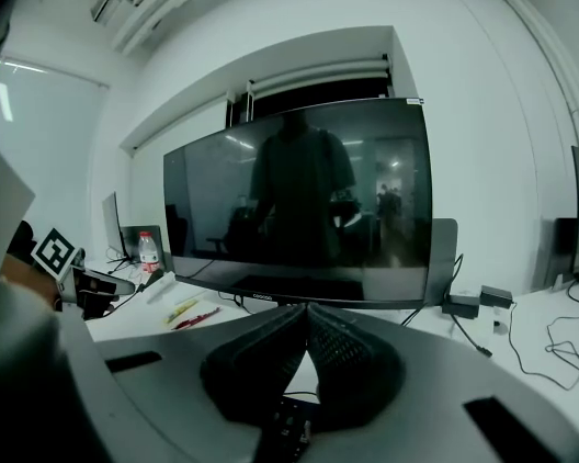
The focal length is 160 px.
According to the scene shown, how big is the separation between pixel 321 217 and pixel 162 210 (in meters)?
1.152

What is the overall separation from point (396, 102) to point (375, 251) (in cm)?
24.5

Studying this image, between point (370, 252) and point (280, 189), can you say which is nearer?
point (370, 252)

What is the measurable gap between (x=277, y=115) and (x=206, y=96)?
2.897 ft

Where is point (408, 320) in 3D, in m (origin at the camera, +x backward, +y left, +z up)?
(-0.313, -0.279, -0.221)

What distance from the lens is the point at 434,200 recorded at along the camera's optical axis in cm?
35.3

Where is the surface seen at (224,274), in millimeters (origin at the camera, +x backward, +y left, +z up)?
(-360, 147, -97)

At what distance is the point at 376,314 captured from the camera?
14.54 inches

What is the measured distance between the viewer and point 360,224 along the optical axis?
0.241m

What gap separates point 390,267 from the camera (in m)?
0.233

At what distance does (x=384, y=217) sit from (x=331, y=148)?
13.6cm

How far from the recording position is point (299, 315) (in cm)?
9.9

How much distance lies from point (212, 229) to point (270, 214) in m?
0.149

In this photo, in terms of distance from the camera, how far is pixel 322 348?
0.287 ft

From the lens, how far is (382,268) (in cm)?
23.9

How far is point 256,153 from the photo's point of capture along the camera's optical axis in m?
0.283

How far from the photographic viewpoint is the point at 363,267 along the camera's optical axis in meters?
0.250

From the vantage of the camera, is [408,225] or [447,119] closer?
[408,225]

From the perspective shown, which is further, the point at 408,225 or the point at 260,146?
the point at 260,146

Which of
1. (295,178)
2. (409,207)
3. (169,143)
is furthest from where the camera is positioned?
(169,143)

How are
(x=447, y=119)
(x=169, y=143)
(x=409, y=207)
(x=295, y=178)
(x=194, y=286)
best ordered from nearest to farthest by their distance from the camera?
1. (x=409, y=207)
2. (x=295, y=178)
3. (x=447, y=119)
4. (x=194, y=286)
5. (x=169, y=143)

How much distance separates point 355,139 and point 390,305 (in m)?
0.283

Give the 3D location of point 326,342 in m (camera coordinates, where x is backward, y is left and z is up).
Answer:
(-0.084, -0.020, -0.065)
